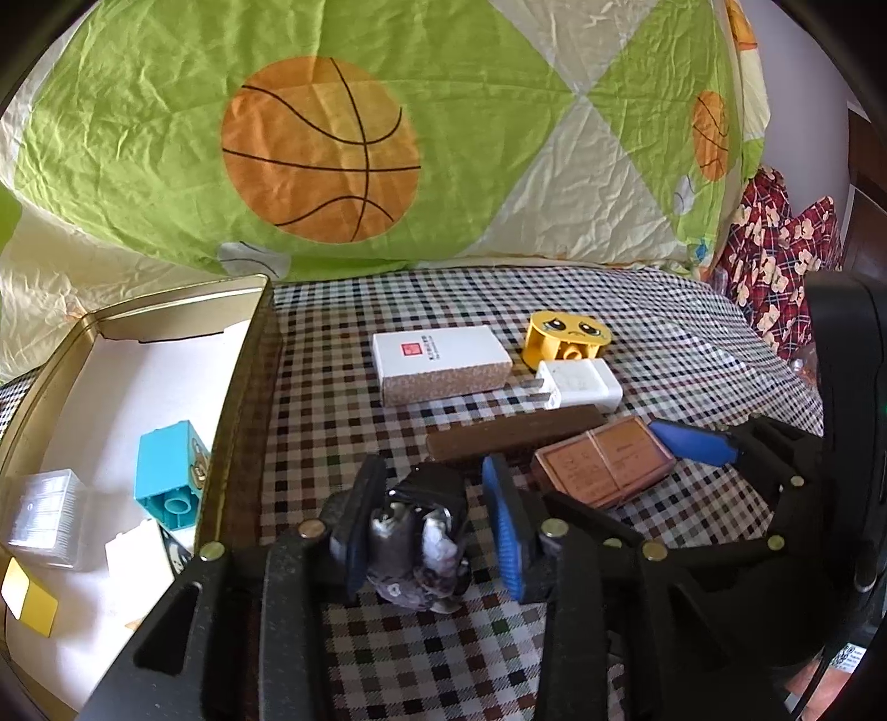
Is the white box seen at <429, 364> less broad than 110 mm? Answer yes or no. Yes.
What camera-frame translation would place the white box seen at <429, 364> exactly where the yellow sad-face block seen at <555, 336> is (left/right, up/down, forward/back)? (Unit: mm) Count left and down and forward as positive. (-83, -19, 22)
